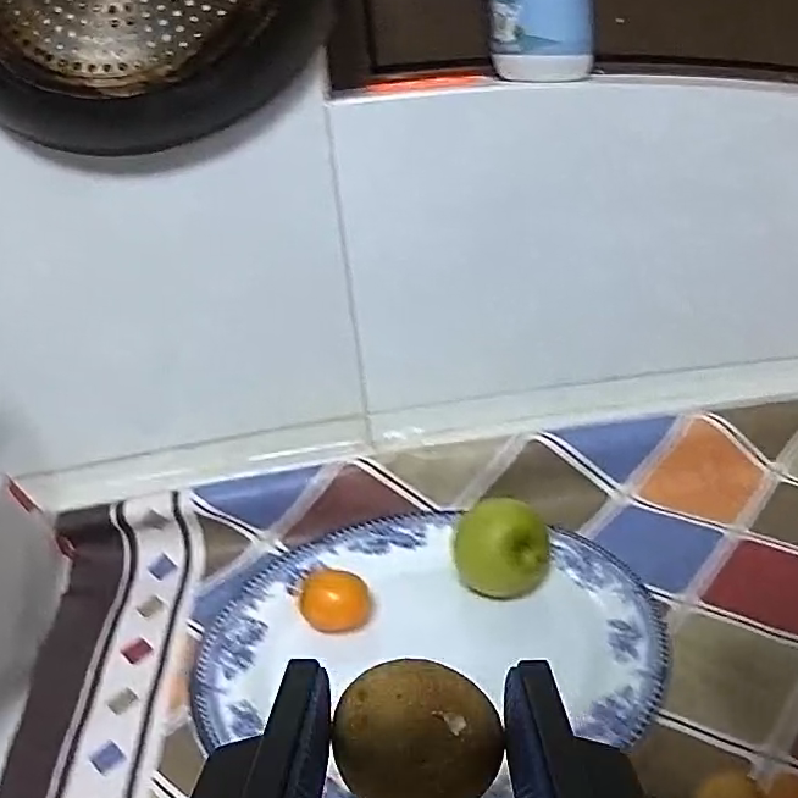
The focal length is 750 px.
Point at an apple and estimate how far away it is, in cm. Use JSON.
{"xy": [502, 548], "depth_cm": 35.7}
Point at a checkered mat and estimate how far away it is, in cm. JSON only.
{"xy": [768, 676], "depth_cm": 30.9}
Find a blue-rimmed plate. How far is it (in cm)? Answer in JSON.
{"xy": [621, 639], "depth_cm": 32.9}
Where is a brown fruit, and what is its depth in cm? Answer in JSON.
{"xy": [416, 737], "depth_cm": 10.6}
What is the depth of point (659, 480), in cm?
45.0
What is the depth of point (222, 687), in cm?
32.7
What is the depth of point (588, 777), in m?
0.087
